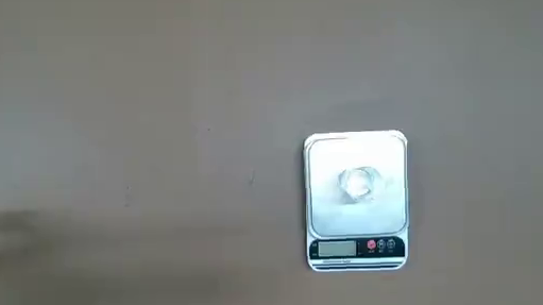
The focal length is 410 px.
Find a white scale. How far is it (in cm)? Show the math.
Pixel: (356, 170)
Edge pixels: (354, 132), (359, 268)
Apparent size = √((359 − 354)² + (268 − 132)²) = 136 px
Physical size ≈ 20.0 cm
Depth = focal length × physical size ÷ apparent size = 410 × 20.0 ÷ 136 = 60.3 cm
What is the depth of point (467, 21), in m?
0.582
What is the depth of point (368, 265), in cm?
61.0
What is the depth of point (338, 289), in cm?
63.3
